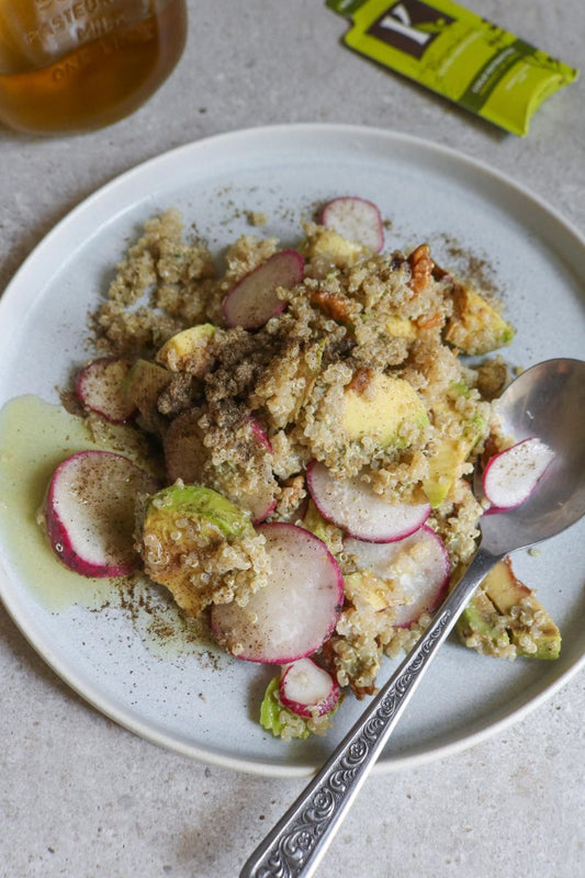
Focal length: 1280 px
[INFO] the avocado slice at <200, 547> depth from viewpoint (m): 0.40
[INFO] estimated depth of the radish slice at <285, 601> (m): 0.41
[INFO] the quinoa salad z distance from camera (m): 0.42
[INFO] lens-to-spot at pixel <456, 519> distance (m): 0.43
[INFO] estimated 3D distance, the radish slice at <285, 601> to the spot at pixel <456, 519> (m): 0.07
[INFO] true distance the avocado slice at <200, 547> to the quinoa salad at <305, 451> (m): 0.05
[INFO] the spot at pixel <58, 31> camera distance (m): 0.45
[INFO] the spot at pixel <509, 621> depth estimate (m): 0.42
